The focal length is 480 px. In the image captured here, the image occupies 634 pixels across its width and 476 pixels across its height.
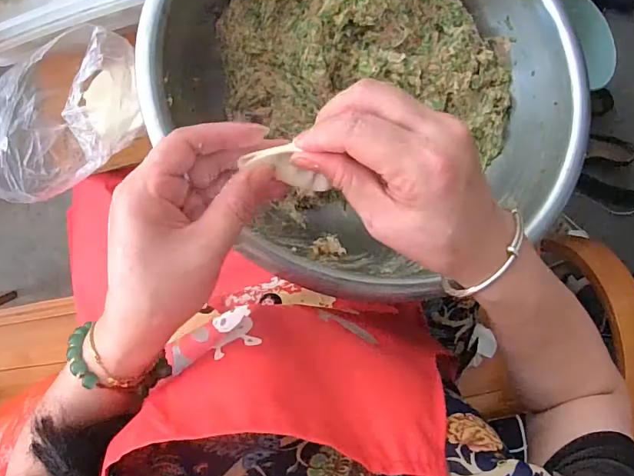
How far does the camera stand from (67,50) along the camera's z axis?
43.0cm

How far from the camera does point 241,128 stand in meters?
0.247

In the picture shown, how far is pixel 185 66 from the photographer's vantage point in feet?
1.281

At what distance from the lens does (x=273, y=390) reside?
0.223 metres

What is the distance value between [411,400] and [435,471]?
0.050 meters

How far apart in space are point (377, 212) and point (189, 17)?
0.267 meters

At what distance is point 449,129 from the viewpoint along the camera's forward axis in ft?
0.694

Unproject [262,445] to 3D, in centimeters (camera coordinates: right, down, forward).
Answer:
(-2.7, 11.0, 23.4)

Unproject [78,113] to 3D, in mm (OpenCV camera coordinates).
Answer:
(-204, -117, 371)

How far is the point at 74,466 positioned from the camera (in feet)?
0.667

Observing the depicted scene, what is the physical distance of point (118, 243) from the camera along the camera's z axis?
22.2 cm

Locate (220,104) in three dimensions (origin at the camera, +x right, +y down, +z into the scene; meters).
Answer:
(-0.092, -0.136, 0.456)

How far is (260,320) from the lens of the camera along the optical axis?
0.299 metres

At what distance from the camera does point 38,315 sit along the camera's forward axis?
0.574 m
